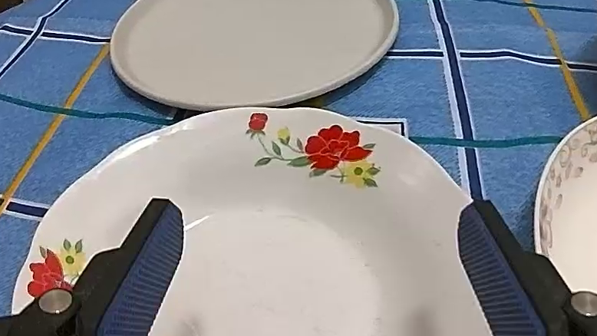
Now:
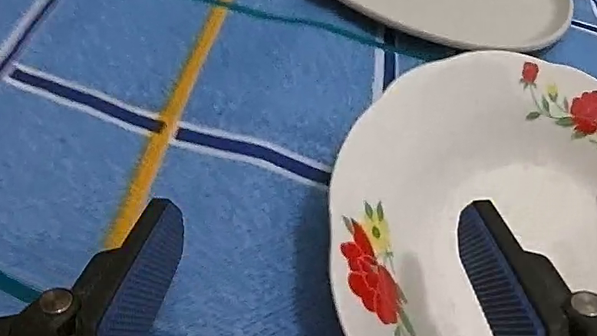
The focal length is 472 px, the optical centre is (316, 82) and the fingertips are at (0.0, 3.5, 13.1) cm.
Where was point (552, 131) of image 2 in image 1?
[287, 172]
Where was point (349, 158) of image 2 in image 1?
[58, 209]
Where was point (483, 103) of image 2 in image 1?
[206, 157]
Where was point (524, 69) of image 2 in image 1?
[251, 120]
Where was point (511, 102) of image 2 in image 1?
[238, 152]
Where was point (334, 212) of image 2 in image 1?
[34, 244]
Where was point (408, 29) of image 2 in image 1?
[194, 106]
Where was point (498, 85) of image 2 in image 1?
[223, 139]
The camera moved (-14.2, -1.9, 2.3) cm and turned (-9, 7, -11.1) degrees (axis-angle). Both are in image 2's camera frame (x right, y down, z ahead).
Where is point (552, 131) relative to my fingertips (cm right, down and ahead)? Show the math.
Match in image 1: (287, 172)
Lens distortion: too large to triangulate
Depth by eye ≈ 18.1 cm
Right of the camera ≈ 10.0 cm
Down from the camera ≈ 2.1 cm
Offset = (right, down, depth) - fingertips = (10.0, 2.1, 18.1) - (0.0, 3.5, 13.1) = (10.0, -1.4, 5.0) cm
Between the fingers? no
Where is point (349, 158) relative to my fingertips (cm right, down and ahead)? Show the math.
Match in image 1: (58, 209)
Lens distortion: too large to triangulate
Depth by eye ≈ 13.6 cm
Right of the camera = (x - centre x) * depth / focal length = (349 - 316) * 13.6 / 472 = 1.0 cm
Down from the camera = (y - centre y) * depth / focal length = (158 - 82) * 13.6 / 472 = 2.2 cm
Offset = (right, down, depth) - fingertips = (1.0, 2.2, 13.6) - (0.0, 3.5, 13.1) = (1.0, -1.3, 0.5) cm
Between the fingers? maybe
